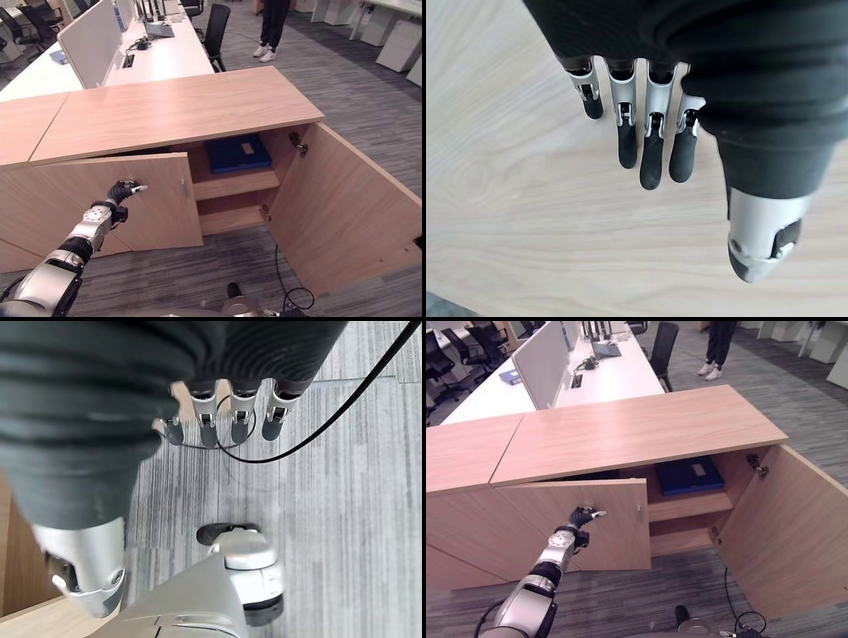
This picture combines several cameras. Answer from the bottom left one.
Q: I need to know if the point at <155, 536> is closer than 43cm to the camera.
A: No.
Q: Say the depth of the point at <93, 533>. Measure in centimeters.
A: 7.6cm.
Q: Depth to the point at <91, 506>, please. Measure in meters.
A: 0.066m.
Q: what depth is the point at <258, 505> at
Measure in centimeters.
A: 60.6cm.
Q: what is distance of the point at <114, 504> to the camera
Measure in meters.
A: 0.071m.
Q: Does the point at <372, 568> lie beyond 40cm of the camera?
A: Yes.
